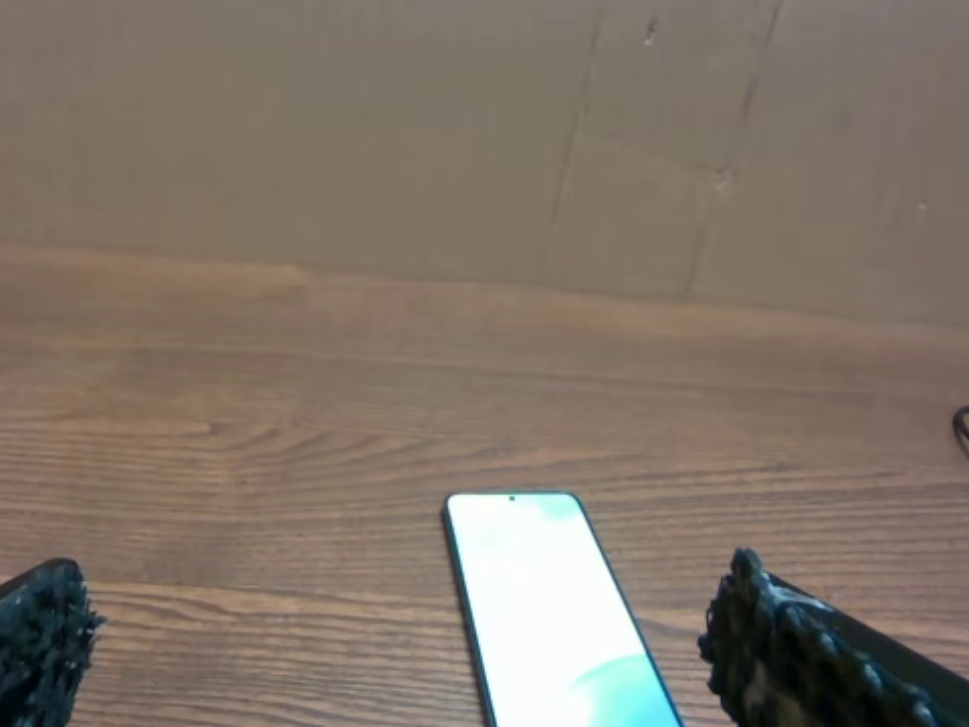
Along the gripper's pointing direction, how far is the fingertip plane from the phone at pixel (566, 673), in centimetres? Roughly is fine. 12
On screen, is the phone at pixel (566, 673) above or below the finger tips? below
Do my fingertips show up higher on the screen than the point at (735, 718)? yes
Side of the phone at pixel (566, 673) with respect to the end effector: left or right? right
